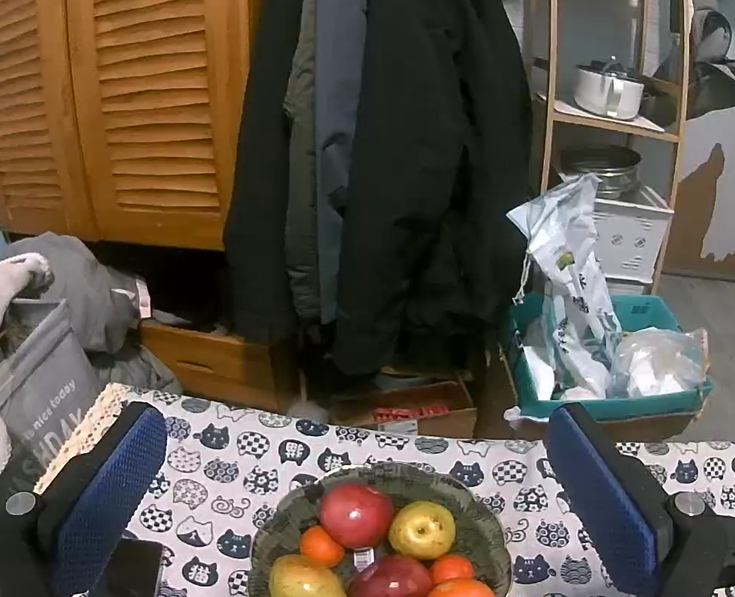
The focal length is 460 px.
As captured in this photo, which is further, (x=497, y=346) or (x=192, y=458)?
(x=497, y=346)

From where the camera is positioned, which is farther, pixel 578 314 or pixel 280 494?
pixel 578 314

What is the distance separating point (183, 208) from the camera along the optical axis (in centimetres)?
78.4

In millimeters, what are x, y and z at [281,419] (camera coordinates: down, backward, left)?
(151, -554, 106)

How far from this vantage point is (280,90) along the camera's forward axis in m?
0.607

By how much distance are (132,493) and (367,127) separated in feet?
1.861

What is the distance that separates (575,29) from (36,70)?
3.972 feet

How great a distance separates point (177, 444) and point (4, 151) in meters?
0.833

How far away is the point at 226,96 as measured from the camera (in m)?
0.657

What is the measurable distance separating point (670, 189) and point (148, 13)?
3.359ft

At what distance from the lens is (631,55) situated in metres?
0.885

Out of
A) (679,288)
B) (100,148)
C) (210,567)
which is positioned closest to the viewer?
(210,567)

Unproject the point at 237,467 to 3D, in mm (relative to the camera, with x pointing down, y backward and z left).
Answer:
(204, -511, 154)

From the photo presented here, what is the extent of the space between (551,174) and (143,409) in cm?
97.8

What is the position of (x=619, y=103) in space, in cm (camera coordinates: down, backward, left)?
(-36.5, -73.1, -48.8)

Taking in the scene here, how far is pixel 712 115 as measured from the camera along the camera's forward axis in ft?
4.217

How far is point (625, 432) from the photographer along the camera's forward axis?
645 millimetres

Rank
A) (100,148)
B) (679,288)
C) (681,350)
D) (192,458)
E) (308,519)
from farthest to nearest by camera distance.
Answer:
(679,288)
(100,148)
(681,350)
(192,458)
(308,519)

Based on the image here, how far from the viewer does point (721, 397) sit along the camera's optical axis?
105.7 cm

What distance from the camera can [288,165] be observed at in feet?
2.096

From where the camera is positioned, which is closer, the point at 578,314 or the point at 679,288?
the point at 578,314

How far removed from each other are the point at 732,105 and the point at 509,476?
2.914ft

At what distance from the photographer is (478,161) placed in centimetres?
64.2
